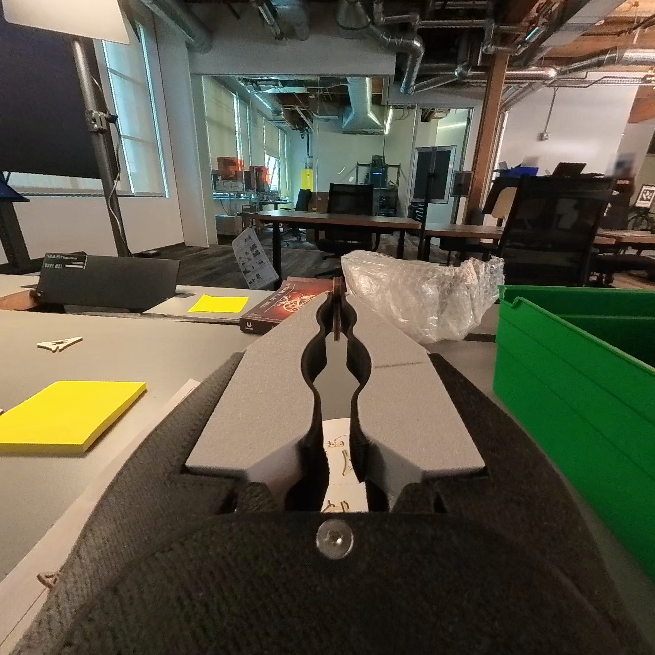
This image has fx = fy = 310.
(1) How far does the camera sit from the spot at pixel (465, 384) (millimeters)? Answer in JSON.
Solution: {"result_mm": 84}
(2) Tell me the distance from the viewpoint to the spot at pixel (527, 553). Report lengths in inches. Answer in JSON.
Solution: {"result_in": 1.9}
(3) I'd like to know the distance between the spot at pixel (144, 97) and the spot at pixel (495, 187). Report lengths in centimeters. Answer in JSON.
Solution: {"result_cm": 470.6}
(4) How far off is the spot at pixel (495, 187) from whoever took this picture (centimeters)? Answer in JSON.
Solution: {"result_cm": 216.6}
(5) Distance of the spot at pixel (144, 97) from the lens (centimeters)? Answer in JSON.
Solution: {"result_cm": 423.6}
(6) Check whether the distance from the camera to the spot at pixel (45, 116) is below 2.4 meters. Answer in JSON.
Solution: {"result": true}
